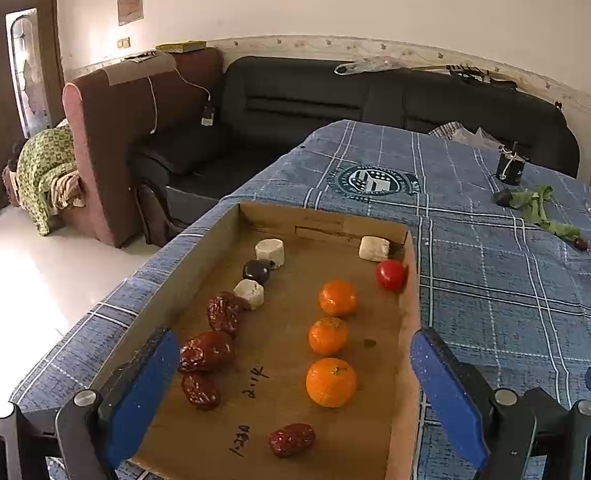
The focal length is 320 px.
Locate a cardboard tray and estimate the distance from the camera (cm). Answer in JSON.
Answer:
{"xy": [411, 308], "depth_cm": 25.6}

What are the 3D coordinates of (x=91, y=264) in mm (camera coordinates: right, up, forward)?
(-1089, -129, 1467)

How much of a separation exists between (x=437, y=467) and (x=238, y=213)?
330 millimetres

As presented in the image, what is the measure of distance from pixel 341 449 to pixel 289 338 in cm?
10.4

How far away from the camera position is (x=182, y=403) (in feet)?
0.66

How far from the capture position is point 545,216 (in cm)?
43.5

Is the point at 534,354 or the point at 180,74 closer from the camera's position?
the point at 534,354

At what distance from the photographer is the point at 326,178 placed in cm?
52.0

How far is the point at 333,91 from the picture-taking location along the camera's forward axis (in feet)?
4.56

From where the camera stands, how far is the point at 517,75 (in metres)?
1.16

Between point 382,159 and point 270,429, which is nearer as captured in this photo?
point 270,429

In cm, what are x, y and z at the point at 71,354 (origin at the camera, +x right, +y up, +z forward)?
(-20.1, -10.3, 22.4)

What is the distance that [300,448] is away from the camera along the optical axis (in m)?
0.17

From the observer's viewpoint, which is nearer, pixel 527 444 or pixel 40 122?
pixel 527 444

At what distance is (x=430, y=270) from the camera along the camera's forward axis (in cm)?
34.3

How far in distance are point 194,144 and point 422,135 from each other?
1085 millimetres

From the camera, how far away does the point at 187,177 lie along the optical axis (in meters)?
1.35

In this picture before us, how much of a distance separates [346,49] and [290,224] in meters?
1.51
